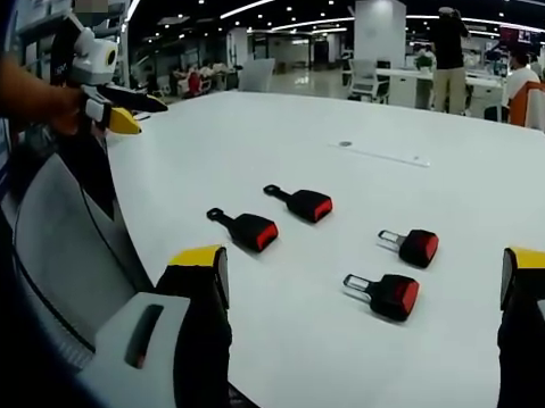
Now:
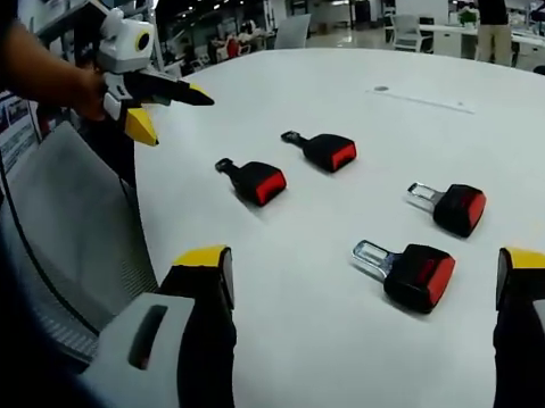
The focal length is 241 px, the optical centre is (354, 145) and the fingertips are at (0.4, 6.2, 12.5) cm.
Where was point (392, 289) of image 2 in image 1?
[377, 307]
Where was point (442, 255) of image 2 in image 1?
[409, 280]
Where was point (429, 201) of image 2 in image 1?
[395, 243]
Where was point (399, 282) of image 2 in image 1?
[381, 300]
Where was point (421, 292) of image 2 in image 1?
[398, 306]
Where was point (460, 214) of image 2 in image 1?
[419, 251]
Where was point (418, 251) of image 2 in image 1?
[391, 279]
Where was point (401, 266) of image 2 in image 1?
[380, 290]
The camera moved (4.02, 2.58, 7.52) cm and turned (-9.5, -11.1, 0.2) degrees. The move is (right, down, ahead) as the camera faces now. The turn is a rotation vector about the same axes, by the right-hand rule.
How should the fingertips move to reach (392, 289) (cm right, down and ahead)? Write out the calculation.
Match in image 1: (377, 307)
Lens distortion: too large to triangulate
Estimated depth ≈ 16.7 cm
Right of the camera ≈ 3.1 cm
Down from the camera ≈ 11.7 cm
From the fingertips = (right, down, depth) − fingertips = (3.1, 11.7, 16.7) − (0.4, 6.2, 12.5) = (2.7, 5.5, 4.2) cm
Would closing now pinch that exact spot? no
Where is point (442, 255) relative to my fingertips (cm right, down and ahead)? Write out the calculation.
Match in image 1: (409, 280)
Lens distortion: too large to triangulate
Estimated depth ≈ 17.7 cm
Right of the camera ≈ 7.3 cm
Down from the camera ≈ 9.2 cm
From the fingertips = (right, down, depth) − fingertips = (7.3, 9.2, 17.7) − (0.4, 6.2, 12.5) = (6.9, 3.0, 5.2) cm
Would closing now pinch that exact spot? no
